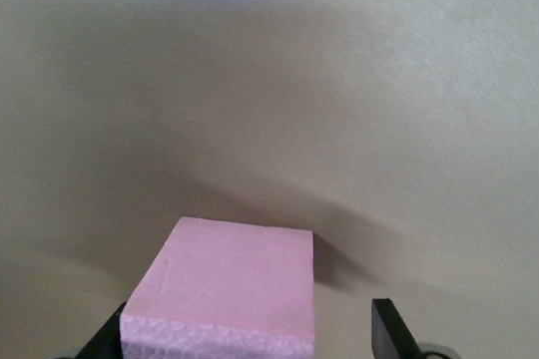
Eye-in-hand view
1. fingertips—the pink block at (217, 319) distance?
Approximately 0.050 metres.
